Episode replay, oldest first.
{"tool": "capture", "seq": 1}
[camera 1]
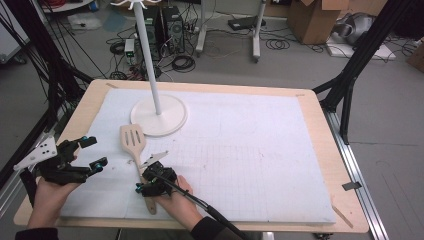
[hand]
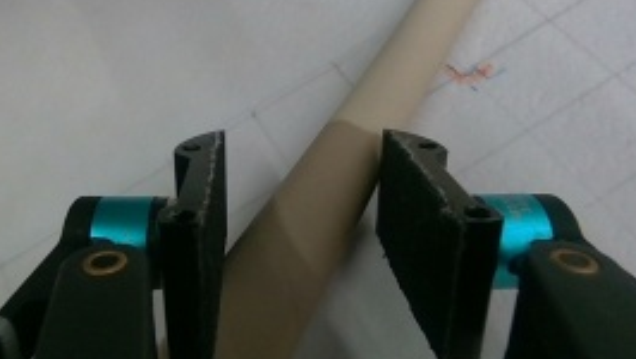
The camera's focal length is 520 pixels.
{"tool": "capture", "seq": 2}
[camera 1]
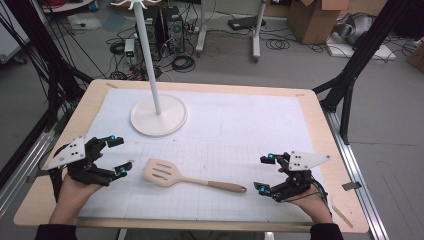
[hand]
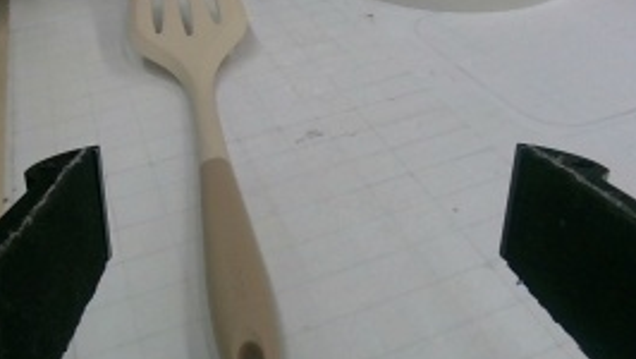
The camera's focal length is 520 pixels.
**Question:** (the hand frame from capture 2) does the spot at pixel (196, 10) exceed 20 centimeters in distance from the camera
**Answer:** yes

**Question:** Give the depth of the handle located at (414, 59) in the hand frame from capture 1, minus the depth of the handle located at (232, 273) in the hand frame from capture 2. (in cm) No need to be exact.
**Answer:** -8 centimeters

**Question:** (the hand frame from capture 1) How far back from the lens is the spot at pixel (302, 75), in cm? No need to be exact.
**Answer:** 13 centimeters

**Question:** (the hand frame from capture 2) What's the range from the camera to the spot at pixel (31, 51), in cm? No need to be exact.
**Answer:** 35 centimeters

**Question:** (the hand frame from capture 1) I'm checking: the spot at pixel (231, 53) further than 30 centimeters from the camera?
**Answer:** no

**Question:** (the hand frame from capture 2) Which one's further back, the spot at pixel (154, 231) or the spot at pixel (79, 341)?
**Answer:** the spot at pixel (154, 231)

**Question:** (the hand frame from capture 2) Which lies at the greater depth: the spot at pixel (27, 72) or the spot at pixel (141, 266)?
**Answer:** the spot at pixel (27, 72)

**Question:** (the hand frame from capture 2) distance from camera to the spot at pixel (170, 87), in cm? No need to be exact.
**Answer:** 31 centimeters

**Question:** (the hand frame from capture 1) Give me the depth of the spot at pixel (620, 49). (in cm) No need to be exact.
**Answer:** 12 centimeters

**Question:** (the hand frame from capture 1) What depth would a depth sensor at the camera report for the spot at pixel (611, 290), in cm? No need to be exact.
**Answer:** 6 centimeters

